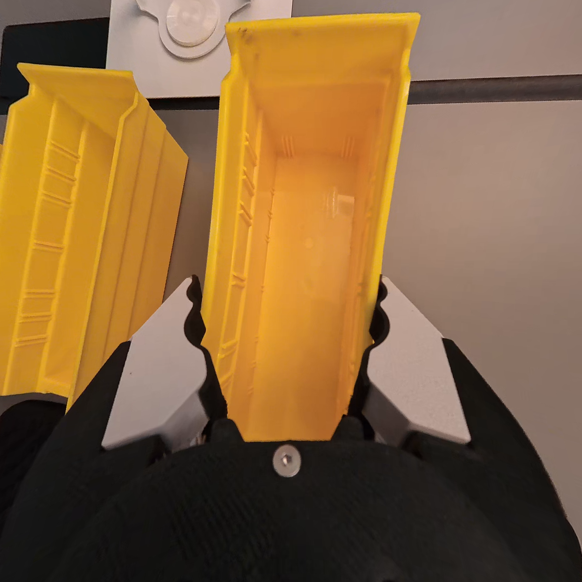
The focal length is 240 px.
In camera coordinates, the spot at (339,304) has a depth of 0.230 metres.
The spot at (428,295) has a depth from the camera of 0.246 metres.
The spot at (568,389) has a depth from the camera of 0.227 metres.
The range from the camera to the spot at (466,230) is 0.242 metres.
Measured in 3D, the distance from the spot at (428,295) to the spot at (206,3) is 0.400 metres.
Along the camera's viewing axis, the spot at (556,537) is 0.043 metres out.
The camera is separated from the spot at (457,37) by 0.246 metres.
